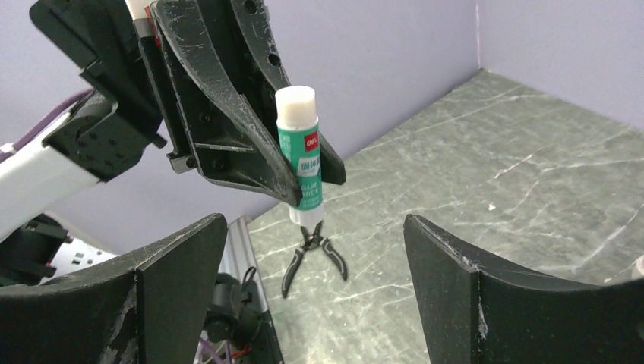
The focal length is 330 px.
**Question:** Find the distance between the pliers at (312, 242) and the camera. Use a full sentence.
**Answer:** The camera sees the pliers at (312, 242) at a depth of 67.4 centimetres.

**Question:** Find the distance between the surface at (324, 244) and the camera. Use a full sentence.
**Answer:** The camera sees the surface at (324, 244) at a depth of 65.5 centimetres.

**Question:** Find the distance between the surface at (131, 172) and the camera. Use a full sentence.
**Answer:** The camera sees the surface at (131, 172) at a depth of 66.6 centimetres.

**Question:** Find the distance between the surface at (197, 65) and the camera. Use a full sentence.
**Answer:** The camera sees the surface at (197, 65) at a depth of 16.8 centimetres.

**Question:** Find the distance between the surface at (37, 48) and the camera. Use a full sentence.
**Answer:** The camera sees the surface at (37, 48) at a depth of 53.1 centimetres.

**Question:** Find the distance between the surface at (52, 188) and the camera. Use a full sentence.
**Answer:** The camera sees the surface at (52, 188) at a depth of 29.9 centimetres.

